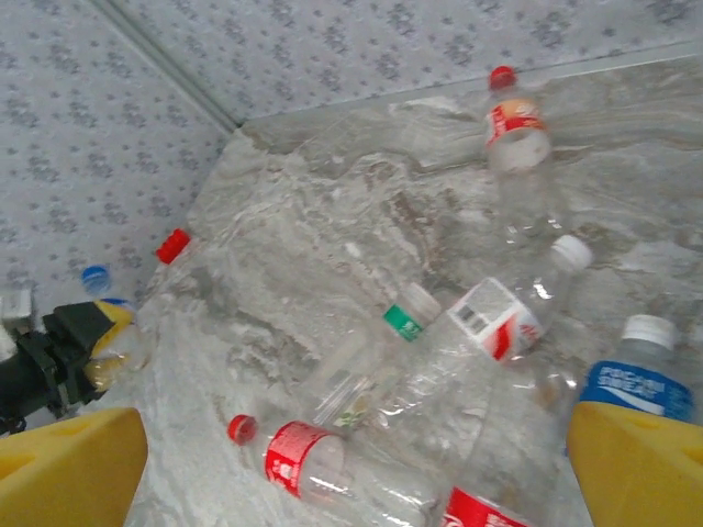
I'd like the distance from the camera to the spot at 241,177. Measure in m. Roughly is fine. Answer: It's roughly 0.79 m from the lens.
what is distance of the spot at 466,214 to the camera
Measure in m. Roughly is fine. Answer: Roughly 0.48 m.
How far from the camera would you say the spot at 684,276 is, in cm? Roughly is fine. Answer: 34 cm from the camera.
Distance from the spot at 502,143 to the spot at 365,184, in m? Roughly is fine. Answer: Looks like 0.21 m.
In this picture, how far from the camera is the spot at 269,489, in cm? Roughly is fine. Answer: 45 cm or so.
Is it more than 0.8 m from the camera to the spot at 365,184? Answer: No
